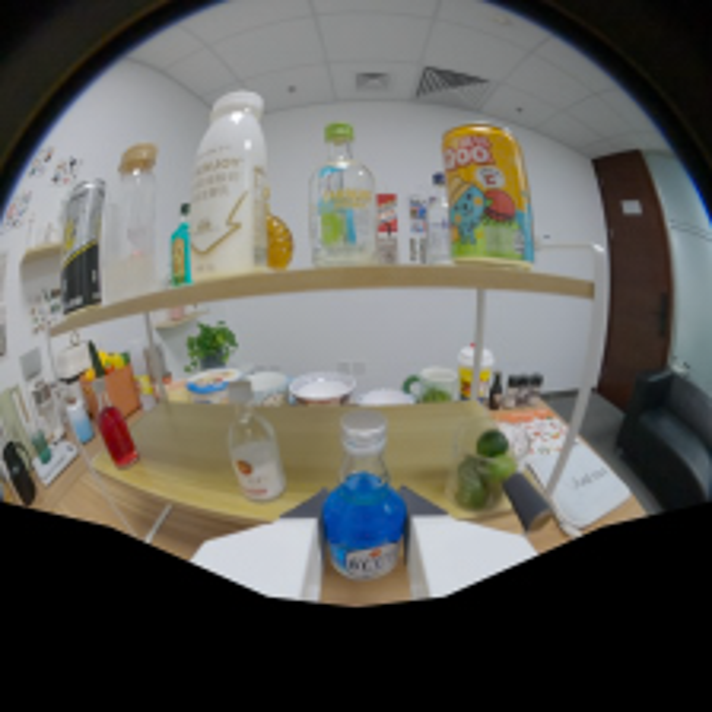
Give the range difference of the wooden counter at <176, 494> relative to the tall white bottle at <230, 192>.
5.9 centimeters.
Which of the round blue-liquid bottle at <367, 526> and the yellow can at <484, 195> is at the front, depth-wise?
The round blue-liquid bottle.
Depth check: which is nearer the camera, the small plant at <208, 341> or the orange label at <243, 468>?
The orange label.
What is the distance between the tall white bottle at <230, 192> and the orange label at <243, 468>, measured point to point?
18.4 centimeters.
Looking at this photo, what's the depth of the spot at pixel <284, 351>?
209.1 centimeters.
